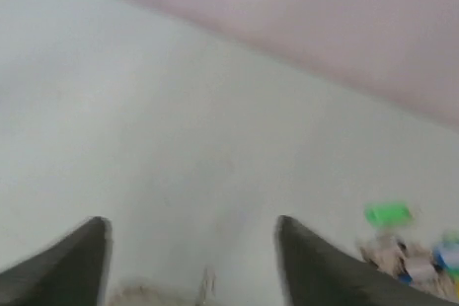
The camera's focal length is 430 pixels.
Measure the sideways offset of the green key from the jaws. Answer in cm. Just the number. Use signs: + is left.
-21.3
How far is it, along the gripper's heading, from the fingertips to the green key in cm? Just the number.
17.9
